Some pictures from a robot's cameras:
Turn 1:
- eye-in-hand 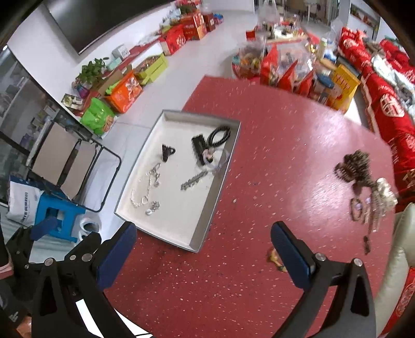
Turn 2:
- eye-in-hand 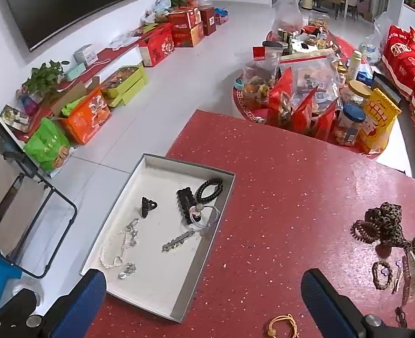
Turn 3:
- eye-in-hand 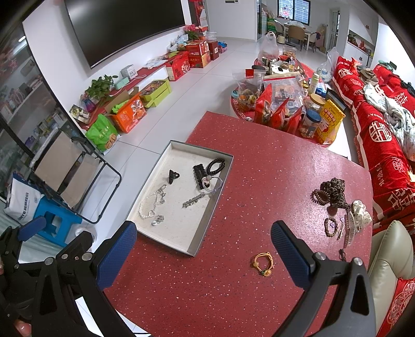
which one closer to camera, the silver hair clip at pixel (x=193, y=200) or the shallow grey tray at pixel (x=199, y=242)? shallow grey tray
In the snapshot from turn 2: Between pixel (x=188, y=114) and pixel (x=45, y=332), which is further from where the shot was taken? pixel (x=188, y=114)
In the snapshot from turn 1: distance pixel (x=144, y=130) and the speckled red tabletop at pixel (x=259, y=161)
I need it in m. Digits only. 1.073
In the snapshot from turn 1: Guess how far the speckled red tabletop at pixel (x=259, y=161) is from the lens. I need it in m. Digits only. 0.337
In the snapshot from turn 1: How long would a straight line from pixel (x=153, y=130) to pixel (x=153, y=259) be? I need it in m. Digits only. 0.311
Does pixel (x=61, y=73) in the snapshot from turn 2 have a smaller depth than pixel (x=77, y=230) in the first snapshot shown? no
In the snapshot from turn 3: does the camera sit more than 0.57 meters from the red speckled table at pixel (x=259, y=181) no
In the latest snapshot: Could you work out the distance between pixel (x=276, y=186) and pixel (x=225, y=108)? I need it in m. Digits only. 1.267
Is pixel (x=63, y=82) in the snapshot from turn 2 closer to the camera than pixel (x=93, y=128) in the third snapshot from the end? no
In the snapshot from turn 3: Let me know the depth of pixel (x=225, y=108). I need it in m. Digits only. 1.469
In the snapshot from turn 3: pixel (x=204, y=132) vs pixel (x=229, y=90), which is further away pixel (x=229, y=90)
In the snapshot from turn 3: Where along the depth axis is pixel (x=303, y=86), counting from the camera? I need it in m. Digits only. 0.740
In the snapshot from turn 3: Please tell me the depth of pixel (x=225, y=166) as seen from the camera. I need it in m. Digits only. 0.464
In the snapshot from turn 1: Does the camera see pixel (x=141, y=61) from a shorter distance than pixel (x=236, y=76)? no
